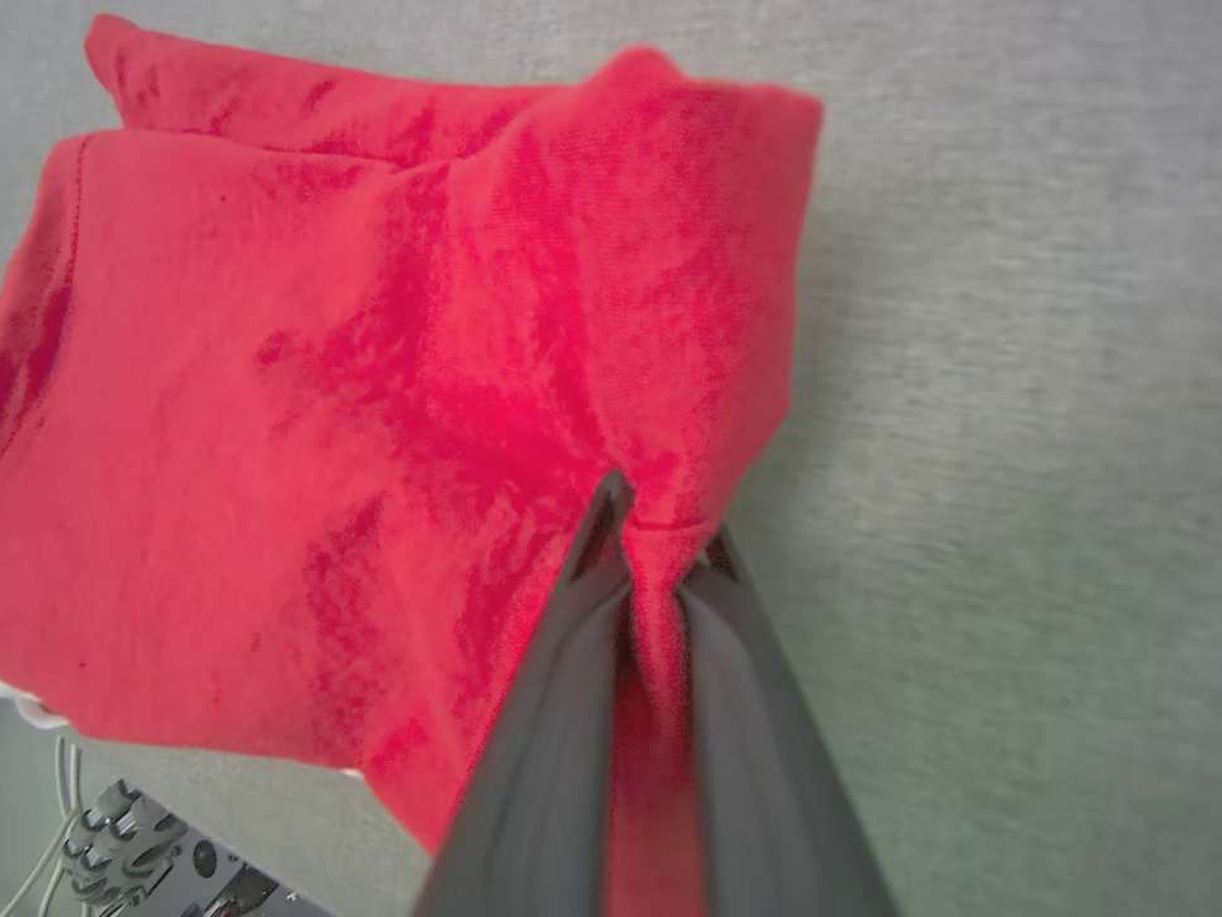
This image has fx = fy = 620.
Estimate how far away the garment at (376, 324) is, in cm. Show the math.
Actual size ≈ 15.9 cm
Endpoints: (250, 753), (447, 85)
Size in the image = sqrt((447 - 250)^2 + (753 - 85)^2) = 696 px
Distance from the camera = focal length * actual size / size in the image = 620 * 15.9 / 696 = 14.2 cm
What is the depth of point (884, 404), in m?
0.112
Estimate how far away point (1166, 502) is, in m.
0.097
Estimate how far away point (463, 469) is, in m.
0.126
